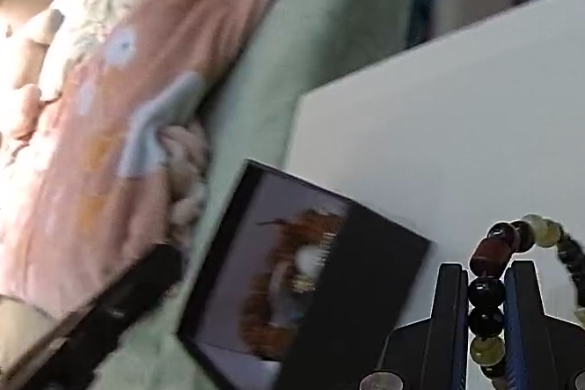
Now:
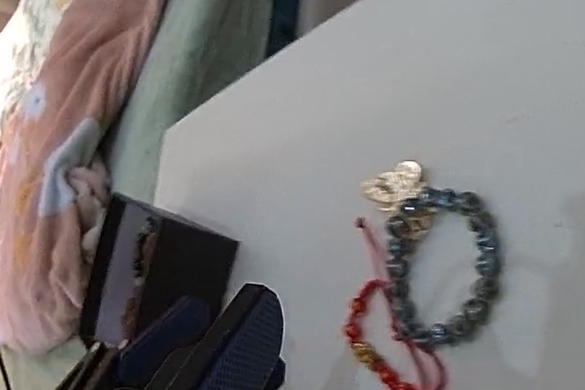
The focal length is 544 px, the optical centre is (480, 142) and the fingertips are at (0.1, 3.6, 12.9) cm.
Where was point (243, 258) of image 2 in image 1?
[439, 260]
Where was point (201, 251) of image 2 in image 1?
[387, 244]
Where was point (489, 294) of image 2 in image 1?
out of view
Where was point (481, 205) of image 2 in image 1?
out of view
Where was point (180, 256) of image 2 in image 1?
[361, 247]
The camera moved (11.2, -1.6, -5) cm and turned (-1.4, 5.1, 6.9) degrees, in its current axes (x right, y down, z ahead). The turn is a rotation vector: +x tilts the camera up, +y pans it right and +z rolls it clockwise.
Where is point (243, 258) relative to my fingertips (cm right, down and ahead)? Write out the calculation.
In image 1: (439, 260)
Lens distortion: too large to triangulate
Depth by eye ≈ 31.0 cm
Right of the camera ≈ -14.8 cm
Down from the camera ≈ 7.2 cm
Offset = (right, down, depth) - fingertips = (-14.8, 7.2, 31.0) - (0.1, 3.6, 12.9) = (-14.9, 3.6, 18.1) cm
Between the fingers? no
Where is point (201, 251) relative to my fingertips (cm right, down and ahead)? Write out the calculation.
In image 1: (387, 244)
Lens distortion: too large to triangulate
Depth by eye ≈ 29.4 cm
Right of the camera ≈ -16.9 cm
Down from the camera ≈ 6.6 cm
Offset = (right, down, depth) - fingertips = (-16.9, 6.6, 29.4) - (0.1, 3.6, 12.9) = (-17.0, 3.0, 16.5) cm
Between the fingers? no
